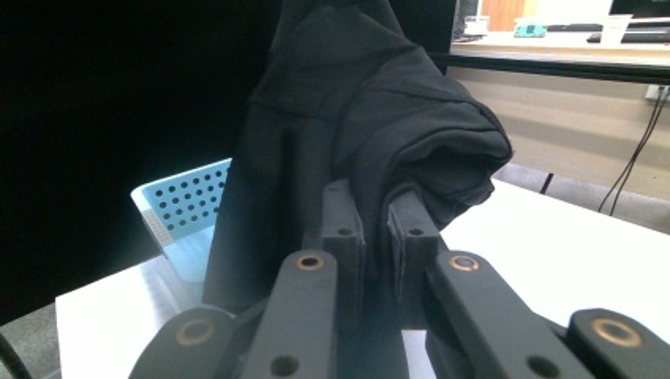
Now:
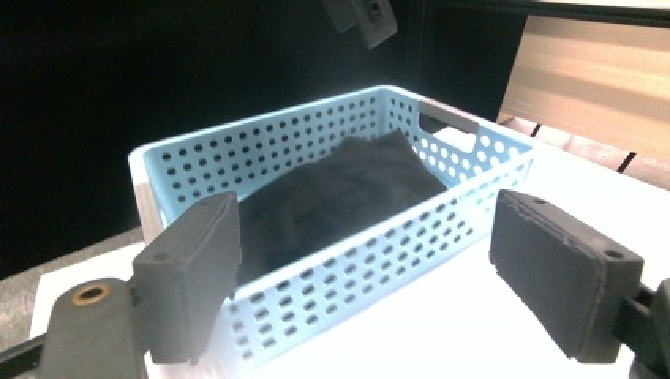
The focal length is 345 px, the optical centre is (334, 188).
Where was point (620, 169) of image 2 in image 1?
[543, 189]
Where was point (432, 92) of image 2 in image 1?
hidden
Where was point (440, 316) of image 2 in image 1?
hidden
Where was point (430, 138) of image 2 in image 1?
hidden
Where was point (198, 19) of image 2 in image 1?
[163, 82]
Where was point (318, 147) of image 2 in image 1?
hidden
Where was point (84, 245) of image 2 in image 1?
[45, 305]
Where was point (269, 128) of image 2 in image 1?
hidden
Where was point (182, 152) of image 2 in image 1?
[171, 189]
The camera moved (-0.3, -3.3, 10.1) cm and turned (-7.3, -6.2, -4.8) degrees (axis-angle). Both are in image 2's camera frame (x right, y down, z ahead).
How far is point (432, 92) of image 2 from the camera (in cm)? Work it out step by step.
Same point in image 1: hidden, so can't triangulate
Depth by eye ≈ 109.5 cm
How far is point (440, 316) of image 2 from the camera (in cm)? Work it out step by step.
Same point in image 1: hidden, so can't triangulate
Depth by eye ≈ 24.7 cm
